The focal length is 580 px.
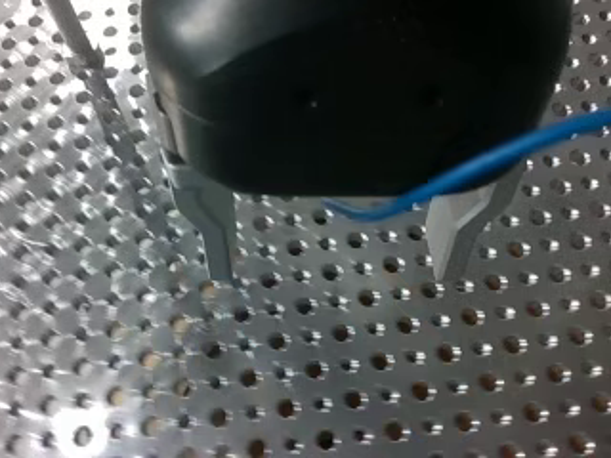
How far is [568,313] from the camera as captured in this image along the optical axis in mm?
254

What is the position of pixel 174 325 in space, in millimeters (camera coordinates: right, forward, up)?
(-58, 256, -43)

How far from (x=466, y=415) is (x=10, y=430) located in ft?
0.616

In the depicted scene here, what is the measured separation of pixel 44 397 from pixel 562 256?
234mm

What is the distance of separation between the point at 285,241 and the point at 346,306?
42 millimetres

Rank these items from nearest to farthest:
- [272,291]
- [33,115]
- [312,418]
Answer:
1. [312,418]
2. [272,291]
3. [33,115]

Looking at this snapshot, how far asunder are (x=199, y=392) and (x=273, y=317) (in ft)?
0.146

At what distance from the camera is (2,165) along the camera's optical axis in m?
0.288

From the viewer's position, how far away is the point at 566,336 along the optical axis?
0.818 feet

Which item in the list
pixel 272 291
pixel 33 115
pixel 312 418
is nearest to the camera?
pixel 312 418

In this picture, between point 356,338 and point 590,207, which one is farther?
point 590,207

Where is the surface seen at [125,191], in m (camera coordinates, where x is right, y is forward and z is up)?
(-0.088, 0.281, 0.018)

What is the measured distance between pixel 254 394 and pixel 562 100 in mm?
210

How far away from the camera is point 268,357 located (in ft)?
0.809

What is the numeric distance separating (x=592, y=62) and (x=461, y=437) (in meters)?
0.206

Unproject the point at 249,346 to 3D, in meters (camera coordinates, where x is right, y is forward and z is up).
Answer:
(-0.024, 0.250, -0.051)

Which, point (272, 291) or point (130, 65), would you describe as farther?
point (130, 65)

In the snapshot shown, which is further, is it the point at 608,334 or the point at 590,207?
the point at 590,207

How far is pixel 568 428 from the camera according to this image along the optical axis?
0.767ft

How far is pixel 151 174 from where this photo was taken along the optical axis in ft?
0.935

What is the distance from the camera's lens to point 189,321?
0.833 feet

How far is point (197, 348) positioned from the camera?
0.816ft

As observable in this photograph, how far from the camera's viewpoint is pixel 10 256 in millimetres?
268
